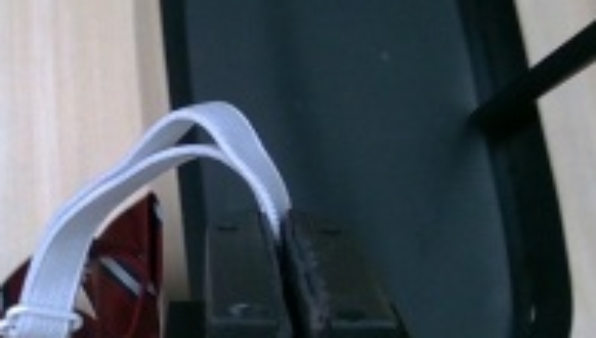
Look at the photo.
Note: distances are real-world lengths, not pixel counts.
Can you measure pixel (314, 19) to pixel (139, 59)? ~8 cm
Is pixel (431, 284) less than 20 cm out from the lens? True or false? false
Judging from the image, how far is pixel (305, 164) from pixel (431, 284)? ~8 cm
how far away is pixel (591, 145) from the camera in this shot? ~34 cm
